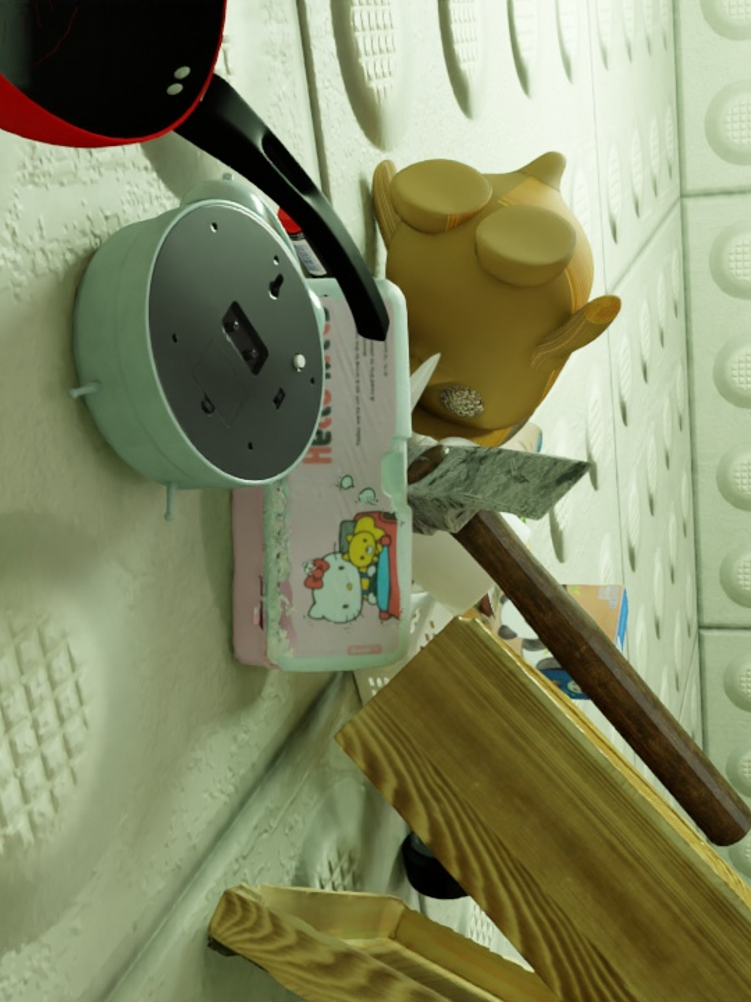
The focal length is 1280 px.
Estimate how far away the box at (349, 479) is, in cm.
66.3
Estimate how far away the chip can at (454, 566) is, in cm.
96.9
